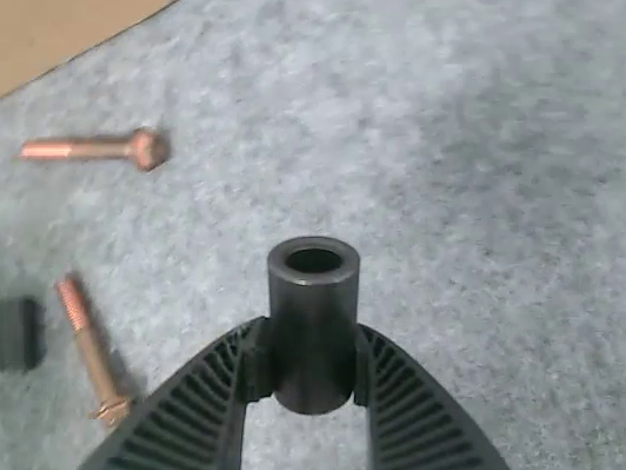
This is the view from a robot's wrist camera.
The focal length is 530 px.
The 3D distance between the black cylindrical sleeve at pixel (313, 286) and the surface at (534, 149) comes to 17 centimetres.
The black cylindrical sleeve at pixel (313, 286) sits 11 centimetres from the camera.
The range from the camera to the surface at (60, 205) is 27 centimetres.
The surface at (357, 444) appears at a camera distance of 23 centimetres.
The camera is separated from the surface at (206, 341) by 25 centimetres.
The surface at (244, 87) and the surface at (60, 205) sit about 11 centimetres from each other.
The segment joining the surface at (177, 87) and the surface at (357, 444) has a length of 19 centimetres.
